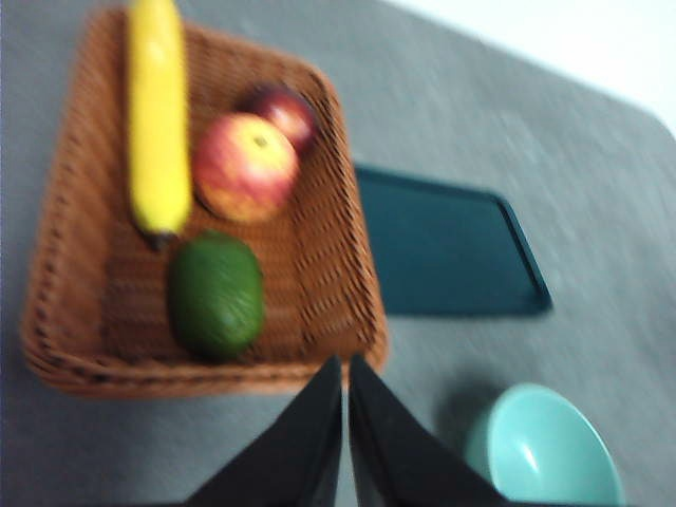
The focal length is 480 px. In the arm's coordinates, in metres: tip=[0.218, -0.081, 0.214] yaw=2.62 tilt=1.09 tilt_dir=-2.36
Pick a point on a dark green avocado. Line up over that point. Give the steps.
Dark green avocado: pixel (217, 295)
Where the gripper would land: below the picture
Error right in the picture ≈ -0.017 m
Error up in the picture ≈ 0.096 m
Picture right, in the arm's axes = (cos(yaw), sin(yaw)) = (cos(2.62), sin(2.62)) = (-0.867, 0.498)
Picture up, in the arm's axes = (-sin(yaw), cos(yaw)) = (-0.498, -0.867)
Move = error right × picture right + error up × picture up = -0.017 × (-0.867, 0.498) + 0.096 × (-0.498, -0.867) = (-0.033, -0.092) m
Goal = tip + move = (0.218, -0.081) + (-0.033, -0.092) = (0.185, -0.173) m
Distance to move = √((-0.033)² + (-0.092)²) = 0.098 m
Lined up already (within 0.02 m)? 0.098 ≥ 0.02, so no
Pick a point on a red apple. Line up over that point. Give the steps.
Red apple: pixel (244, 165)
Where the gripper would land: below the picture
Error right in the picture ≈ -0.017 m
Error up in the picture ≈ 0.188 m
Picture right, in the arm's axes = (cos(yaw), sin(yaw)) = (cos(2.62), sin(2.62)) = (-0.867, 0.498)
Picture up, in the arm's axes = (-sin(yaw), cos(yaw)) = (-0.498, -0.867)
Move = error right × picture right + error up × picture up = -0.017 × (-0.867, 0.498) + 0.188 × (-0.498, -0.867) = (-0.079, -0.171) m
Goal = tip + move = (0.218, -0.081) + (-0.079, -0.171) = (0.139, -0.252) m
Distance to move = √((-0.079)² + (-0.171)²) = 0.188 m
Lined up already (within 0.02 m)? 0.188 ≥ 0.02, so no
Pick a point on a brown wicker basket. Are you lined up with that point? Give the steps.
Brown wicker basket: pixel (338, 265)
Where the gripper would land: below the picture
Error right in the picture ≈ 0.066 m
Error up in the picture ≈ 0.154 m
Picture right, in the arm's axes = (cos(yaw), sin(yaw)) = (cos(2.62), sin(2.62)) = (-0.867, 0.498)
Picture up, in the arm's axes = (-sin(yaw), cos(yaw)) = (-0.498, -0.867)
Move = error right × picture right + error up × picture up = 0.066 × (-0.867, 0.498) + 0.154 × (-0.498, -0.867) = (-0.134, -0.101) m
Goal = tip + move = (0.218, -0.081) + (-0.134, -0.101) = (0.084, -0.182) m
Distance to move = √((-0.134)² + (-0.101)²) = 0.168 m
Lined up (within 0.02 m)? 0.168 ≥ 0.02, so no
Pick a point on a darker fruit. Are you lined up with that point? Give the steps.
Darker fruit: pixel (283, 111)
Where the gripper would land: below the picture
Error right in the picture ≈ 0.002 m
Error up in the picture ≈ 0.253 m
Picture right, in the arm's axes = (cos(yaw), sin(yaw)) = (cos(2.62), sin(2.62)) = (-0.867, 0.498)
Picture up, in the arm's axes = (-sin(yaw), cos(yaw)) = (-0.498, -0.867)
Move = error right × picture right + error up × picture up = 0.002 × (-0.867, 0.498) + 0.253 × (-0.498, -0.867) = (-0.128, -0.218) m
Goal = tip + move = (0.218, -0.081) + (-0.128, -0.218) = (0.090, -0.299) m
Distance to move = √((-0.128)² + (-0.218)²) = 0.253 m
Lined up (within 0.02 m)? 0.253 ≥ 0.02, so no
